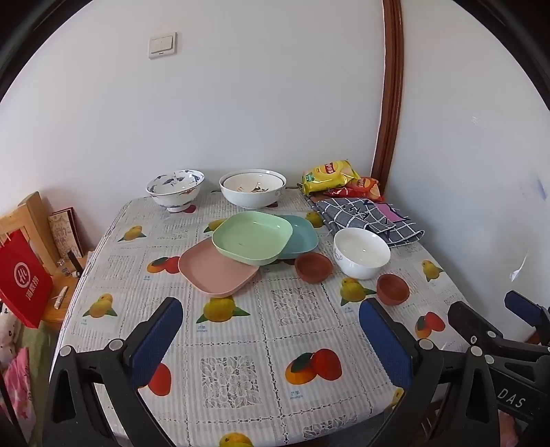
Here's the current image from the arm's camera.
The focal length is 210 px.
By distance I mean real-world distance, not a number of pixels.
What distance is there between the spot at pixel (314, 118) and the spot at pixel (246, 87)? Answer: Roughly 25.5 cm.
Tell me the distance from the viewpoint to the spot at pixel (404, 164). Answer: Looks like 64.6 cm.
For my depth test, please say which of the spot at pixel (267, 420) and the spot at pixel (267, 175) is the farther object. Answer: The spot at pixel (267, 175), by depth.
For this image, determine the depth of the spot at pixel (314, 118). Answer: That's 63.5 cm.
